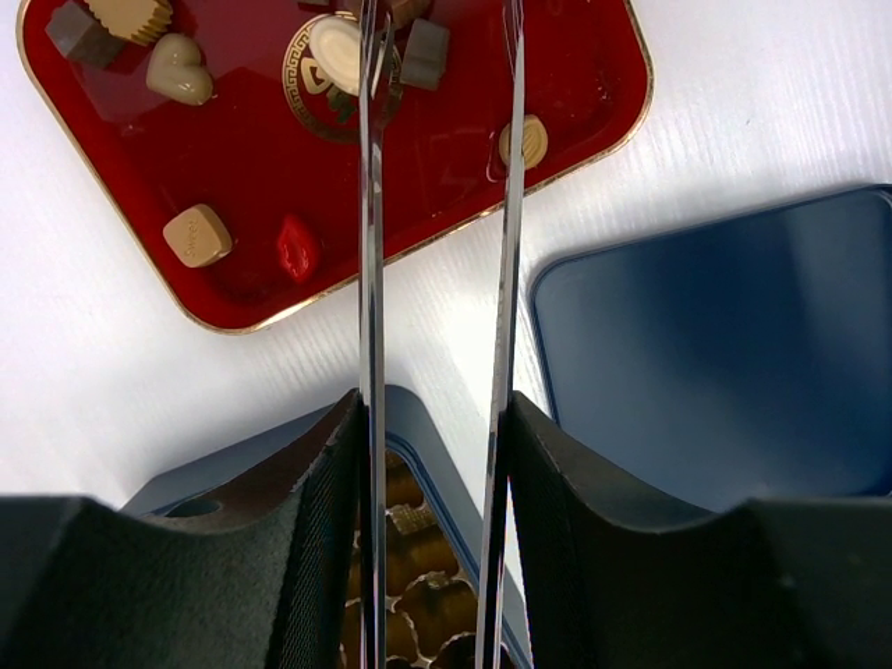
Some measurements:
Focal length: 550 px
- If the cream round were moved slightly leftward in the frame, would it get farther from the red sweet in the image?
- no
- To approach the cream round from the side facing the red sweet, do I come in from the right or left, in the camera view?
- left
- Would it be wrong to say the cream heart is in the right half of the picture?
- yes
